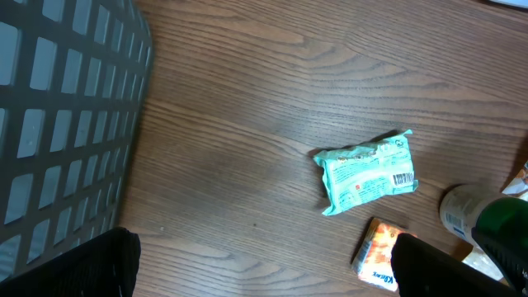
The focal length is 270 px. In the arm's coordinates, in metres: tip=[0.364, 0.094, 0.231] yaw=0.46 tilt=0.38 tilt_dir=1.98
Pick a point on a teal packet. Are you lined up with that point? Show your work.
Teal packet: pixel (369, 170)
Going straight down, the gripper lands at: (260, 161)
Offset right in the picture ≈ 0.126 m
Offset up in the picture ≈ -0.007 m
Picture right, in the arm's axes = (cos(yaw), sin(yaw)) = (cos(0.46), sin(0.46)) = (0.896, 0.444)
Picture up, in the arm's axes = (-sin(yaw), cos(yaw)) = (-0.444, 0.896)
Move = offset right × picture right + offset up × picture up = 0.126 × (0.896, 0.444) + (-0.007) × (-0.444, 0.896) = (0.116, 0.050) m
Target = tip + move = (0.364, 0.094) + (0.116, 0.050) = (0.480, 0.144) m
Length of the move = √(0.116² + 0.050²) = 0.126 m
Lined up (within 0.02 m)? 0.126 ≥ 0.02, so no
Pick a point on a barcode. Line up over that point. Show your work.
Barcode: pixel (402, 178)
Going straight down, the gripper lands at: (260, 161)
Offset right in the picture ≈ 0.169 m
Offset up in the picture ≈ -0.017 m
Picture right, in the arm's axes = (cos(yaw), sin(yaw)) = (cos(0.46), sin(0.46)) = (0.896, 0.444)
Picture up, in the arm's axes = (-sin(yaw), cos(yaw)) = (-0.444, 0.896)
Move = offset right × picture right + offset up × picture up = 0.169 × (0.896, 0.444) + (-0.017) × (-0.444, 0.896) = (0.159, 0.060) m
Target = tip + move = (0.364, 0.094) + (0.159, 0.060) = (0.523, 0.154) m
Length of the move = √(0.159² + 0.060²) = 0.170 m
Lined up already (within 0.02 m)? 0.170 ≥ 0.02, so no
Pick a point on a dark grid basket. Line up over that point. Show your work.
Dark grid basket: pixel (76, 48)
Going straight down, the gripper lands at: (260, 161)
Offset right in the picture ≈ -0.111 m
Offset up in the picture ≈ 0.087 m
Picture right, in the arm's axes = (cos(yaw), sin(yaw)) = (cos(0.46), sin(0.46)) = (0.896, 0.444)
Picture up, in the arm's axes = (-sin(yaw), cos(yaw)) = (-0.444, 0.896)
Move = offset right × picture right + offset up × picture up = -0.111 × (0.896, 0.444) + 0.087 × (-0.444, 0.896) = (-0.138, 0.029) m
Target = tip + move = (0.364, 0.094) + (-0.138, 0.029) = (0.226, 0.123) m
Length of the move = √((-0.138)² + 0.029²) = 0.141 m
Lined up already (within 0.02 m)? 0.141 ≥ 0.02, so no
